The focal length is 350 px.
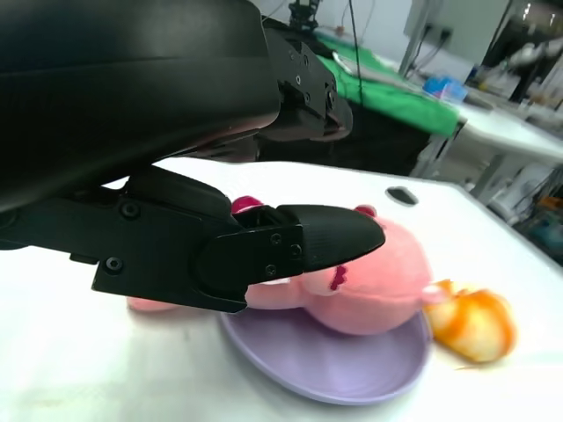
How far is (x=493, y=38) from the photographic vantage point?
1148mm

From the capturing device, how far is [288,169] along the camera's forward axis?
23.73 inches

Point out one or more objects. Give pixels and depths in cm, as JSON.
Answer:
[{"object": "doll", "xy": [378, 280], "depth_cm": 26.9}, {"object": "plate", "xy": [325, 369], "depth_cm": 29.0}, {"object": "pumpkin toy", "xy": [471, 323], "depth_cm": 33.6}]

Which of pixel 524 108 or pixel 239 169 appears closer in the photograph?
pixel 239 169

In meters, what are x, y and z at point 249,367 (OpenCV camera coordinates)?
(-0.029, 0.125, 0.276)

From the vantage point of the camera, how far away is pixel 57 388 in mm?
225

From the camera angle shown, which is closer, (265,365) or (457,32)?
(265,365)

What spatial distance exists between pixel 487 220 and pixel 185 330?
600mm

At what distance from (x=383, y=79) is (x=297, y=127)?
1029mm

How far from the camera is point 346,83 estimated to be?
2.841 ft

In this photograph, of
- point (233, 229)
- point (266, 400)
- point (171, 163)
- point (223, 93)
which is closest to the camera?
point (223, 93)

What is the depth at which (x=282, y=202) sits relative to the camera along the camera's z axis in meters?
0.51

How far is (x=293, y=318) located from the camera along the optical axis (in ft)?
1.07

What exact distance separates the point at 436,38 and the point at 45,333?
1578 millimetres

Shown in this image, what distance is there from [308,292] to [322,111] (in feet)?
0.54

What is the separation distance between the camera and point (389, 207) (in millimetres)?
587

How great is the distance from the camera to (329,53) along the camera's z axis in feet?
3.61

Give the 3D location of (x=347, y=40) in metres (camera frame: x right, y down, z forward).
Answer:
(0.270, -0.759, 1.545)
